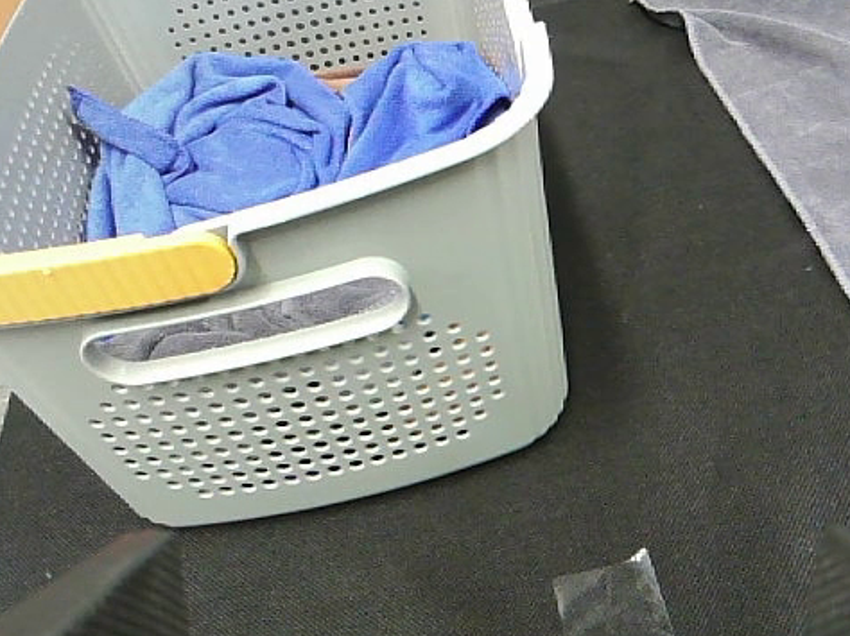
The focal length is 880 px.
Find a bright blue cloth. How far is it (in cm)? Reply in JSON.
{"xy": [269, 120], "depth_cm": 54.5}
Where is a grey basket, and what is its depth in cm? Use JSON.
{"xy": [341, 382], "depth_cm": 37.1}
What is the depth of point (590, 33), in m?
0.68
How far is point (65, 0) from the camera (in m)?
0.54
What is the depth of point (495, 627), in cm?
38.8
